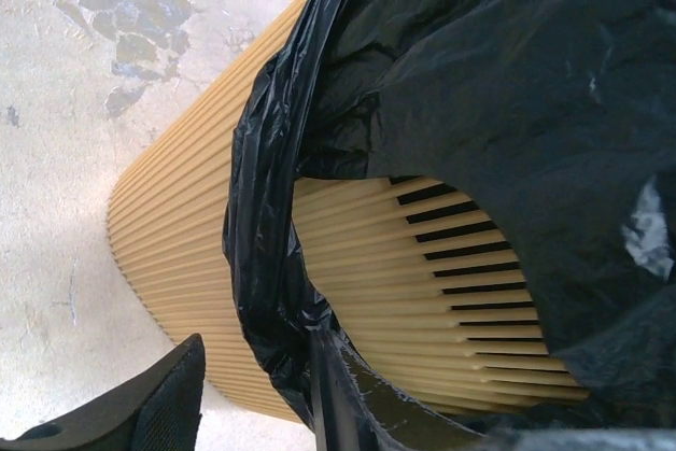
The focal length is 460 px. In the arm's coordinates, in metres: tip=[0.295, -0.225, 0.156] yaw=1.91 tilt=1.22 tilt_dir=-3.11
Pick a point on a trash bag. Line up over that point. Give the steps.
Trash bag: at (555, 104)
Going straight down, the gripper lands at: (264, 338)
Gap right in the image ≈ -0.002 m
Gap up in the image ≈ 0.038 m
Image right, in the arm's axes = (cos(yaw), sin(yaw)) = (cos(1.91), sin(1.91)) = (-0.333, 0.943)
Image up, in the arm's axes = (-sin(yaw), cos(yaw)) = (-0.943, -0.333)
Move = gap right * image right + gap up * image up = -0.002 * (-0.333, 0.943) + 0.038 * (-0.943, -0.333) = (-0.035, -0.015) m
Target = tip + move = (0.295, -0.225) + (-0.035, -0.015) = (0.260, -0.240) m
Length of the move = sqrt((-0.035)^2 + (-0.015)^2) = 0.038 m
Already lined up (within 0.02 m)? 0.038 >= 0.02, so no
